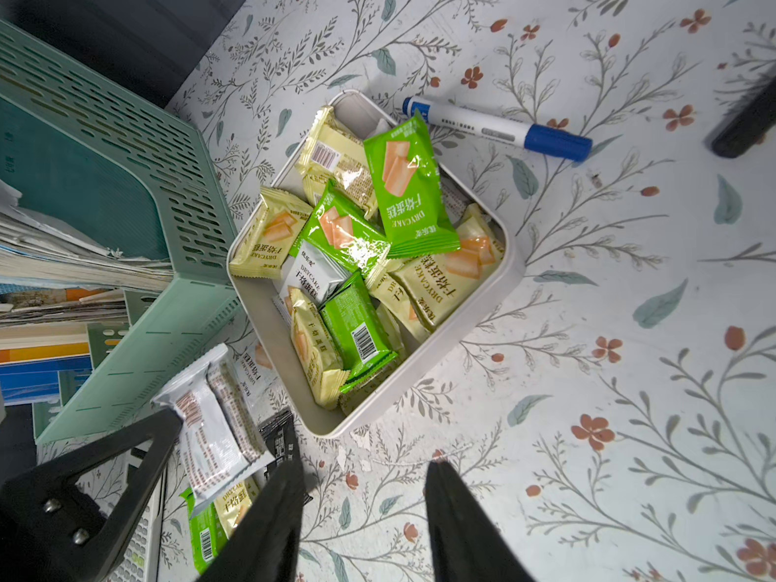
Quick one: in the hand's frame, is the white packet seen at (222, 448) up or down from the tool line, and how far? 84 millimetres down.
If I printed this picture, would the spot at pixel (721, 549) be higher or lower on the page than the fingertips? Lower.
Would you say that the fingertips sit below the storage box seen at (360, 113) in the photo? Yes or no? Yes.
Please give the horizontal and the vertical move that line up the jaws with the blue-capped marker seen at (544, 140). 115 millimetres right, 72 millimetres up.
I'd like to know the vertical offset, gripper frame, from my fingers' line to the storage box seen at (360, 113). 87 millimetres up.
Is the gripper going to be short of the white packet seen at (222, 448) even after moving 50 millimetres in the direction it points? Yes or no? Yes.
